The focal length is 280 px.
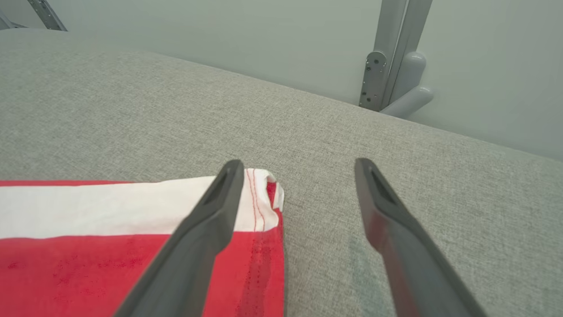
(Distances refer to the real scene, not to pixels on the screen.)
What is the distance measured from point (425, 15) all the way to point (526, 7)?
0.418 ft

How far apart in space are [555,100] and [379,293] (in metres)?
0.501

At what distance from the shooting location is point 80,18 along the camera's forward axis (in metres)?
0.790

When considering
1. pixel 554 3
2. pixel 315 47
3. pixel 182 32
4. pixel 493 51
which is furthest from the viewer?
pixel 182 32

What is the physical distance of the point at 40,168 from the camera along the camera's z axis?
0.682 feet

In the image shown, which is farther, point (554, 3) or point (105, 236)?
point (554, 3)

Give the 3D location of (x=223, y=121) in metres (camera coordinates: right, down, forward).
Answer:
(-0.048, -0.031, 0.231)

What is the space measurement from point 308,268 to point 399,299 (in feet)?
0.282

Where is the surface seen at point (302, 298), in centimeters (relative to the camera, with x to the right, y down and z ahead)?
(1.0, 7.1, 14.4)

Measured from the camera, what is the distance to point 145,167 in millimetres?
202

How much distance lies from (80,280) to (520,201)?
0.262 m

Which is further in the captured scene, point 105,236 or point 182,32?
point 182,32

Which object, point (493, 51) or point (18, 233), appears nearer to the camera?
point (18, 233)

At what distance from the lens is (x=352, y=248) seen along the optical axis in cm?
15.8

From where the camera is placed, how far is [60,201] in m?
0.174

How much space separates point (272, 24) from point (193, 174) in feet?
1.438

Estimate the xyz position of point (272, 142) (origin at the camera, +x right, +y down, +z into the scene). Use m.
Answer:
(-0.007, -0.012, 0.213)

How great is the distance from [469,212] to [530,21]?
1.210 feet

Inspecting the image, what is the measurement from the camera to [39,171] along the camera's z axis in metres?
0.206

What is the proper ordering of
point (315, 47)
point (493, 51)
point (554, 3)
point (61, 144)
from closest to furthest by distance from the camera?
point (61, 144) < point (554, 3) < point (493, 51) < point (315, 47)

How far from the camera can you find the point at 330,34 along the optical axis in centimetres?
49.9

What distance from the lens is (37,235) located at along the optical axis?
0.161 meters

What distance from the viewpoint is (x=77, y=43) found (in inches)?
13.27
